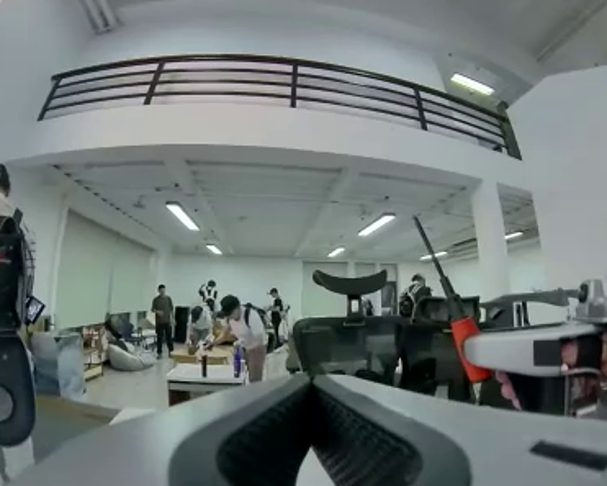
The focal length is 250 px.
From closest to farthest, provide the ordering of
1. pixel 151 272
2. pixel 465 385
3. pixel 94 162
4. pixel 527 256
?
pixel 465 385 → pixel 94 162 → pixel 527 256 → pixel 151 272

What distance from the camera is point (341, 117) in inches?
88.56

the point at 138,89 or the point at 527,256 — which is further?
the point at 527,256

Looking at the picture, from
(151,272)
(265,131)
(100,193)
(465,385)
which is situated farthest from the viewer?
(151,272)

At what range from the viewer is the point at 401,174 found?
8.482ft

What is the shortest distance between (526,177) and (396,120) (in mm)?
1955

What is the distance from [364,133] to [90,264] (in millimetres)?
4608

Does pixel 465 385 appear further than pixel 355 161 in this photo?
No

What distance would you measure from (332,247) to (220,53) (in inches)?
168.56

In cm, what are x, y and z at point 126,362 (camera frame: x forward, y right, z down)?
(356.9, -315.9, 208.6)

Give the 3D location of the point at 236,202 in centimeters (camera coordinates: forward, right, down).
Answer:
(383.5, -106.6, -65.5)

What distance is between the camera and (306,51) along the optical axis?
2694 mm

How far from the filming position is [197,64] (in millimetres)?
2357

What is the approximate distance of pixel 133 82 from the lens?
219.0 cm

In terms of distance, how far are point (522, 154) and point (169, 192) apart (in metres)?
5.052

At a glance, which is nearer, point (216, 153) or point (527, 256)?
point (216, 153)

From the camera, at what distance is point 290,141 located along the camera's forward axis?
2.134 m

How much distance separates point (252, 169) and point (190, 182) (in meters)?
0.806

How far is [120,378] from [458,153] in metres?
5.695

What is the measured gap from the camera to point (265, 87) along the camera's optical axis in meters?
2.424

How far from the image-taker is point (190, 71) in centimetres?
230.0

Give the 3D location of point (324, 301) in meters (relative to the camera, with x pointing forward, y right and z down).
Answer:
(6.061, 0.533, 1.487)

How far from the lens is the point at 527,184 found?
2.553 metres
